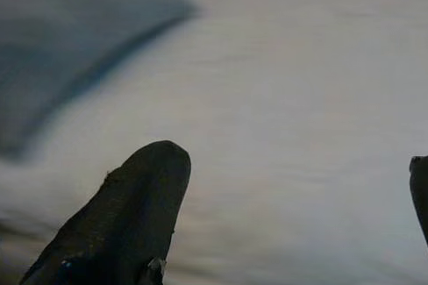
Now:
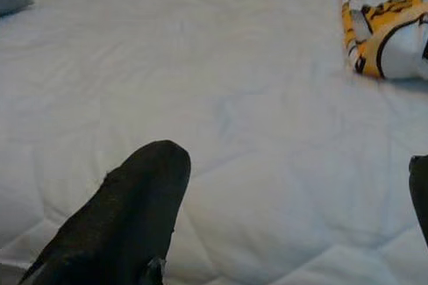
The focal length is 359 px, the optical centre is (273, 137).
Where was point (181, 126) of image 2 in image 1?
out of view
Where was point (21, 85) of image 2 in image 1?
[251, 111]
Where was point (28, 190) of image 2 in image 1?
[337, 247]
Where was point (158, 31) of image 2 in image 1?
[362, 48]
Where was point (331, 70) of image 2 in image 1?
out of view
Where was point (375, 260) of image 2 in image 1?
out of view
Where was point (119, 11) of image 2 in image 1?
[296, 24]
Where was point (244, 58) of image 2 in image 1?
out of view
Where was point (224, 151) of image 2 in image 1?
out of view
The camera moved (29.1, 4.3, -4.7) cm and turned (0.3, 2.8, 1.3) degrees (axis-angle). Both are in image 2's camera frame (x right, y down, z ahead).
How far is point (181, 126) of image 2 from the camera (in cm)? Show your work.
In image 1: out of view, so can't triangulate
Estimated depth ~ 39.3 cm
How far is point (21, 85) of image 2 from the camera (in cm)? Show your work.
In image 1: (251, 111)
Lens distortion: small
With the camera's turn undone = (251, 111) rotated by (-0.3, -2.8, -1.3) degrees = (233, 113)
Parallax in x = 233 - 21 = 212 px
Pixels from centre = 233 - 273 = -40 px
Depth = (focal length * move right - pixels from centre * move ahead) / parallax = (359 * 29.1 - (-40) * (-4.7)) / 212 = (10446.9 - 188) / 212 = 10258.9 / 212 = 48.4 cm
